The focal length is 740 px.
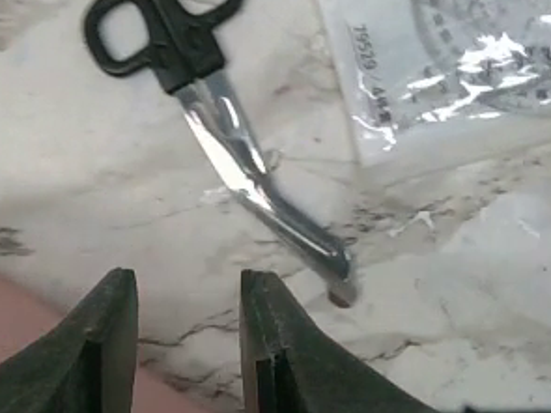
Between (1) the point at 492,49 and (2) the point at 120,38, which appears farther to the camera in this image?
(2) the point at 120,38

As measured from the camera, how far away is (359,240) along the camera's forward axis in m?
0.265

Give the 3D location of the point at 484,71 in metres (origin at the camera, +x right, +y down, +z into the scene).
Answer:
(0.071, -0.046, 0.256)

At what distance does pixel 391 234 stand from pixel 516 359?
0.060 m

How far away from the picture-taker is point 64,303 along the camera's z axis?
0.921ft

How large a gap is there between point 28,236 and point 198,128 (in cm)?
8.0

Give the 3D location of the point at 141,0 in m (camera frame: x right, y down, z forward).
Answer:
(-0.051, -0.077, 0.272)

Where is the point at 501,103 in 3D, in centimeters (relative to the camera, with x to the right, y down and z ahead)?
(7.7, -3.5, 25.6)

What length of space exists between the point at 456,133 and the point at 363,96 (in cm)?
3.4

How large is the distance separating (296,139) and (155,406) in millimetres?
106

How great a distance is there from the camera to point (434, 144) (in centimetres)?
25.9

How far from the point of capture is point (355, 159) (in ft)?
0.870

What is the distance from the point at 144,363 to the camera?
0.277m

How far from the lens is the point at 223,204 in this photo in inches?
10.70

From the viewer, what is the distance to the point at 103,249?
10.96 inches

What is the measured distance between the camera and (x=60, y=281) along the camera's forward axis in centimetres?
28.1

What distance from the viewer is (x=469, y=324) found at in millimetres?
260

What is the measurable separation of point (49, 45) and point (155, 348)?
0.124 meters

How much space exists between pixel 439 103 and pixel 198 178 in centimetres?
9.0
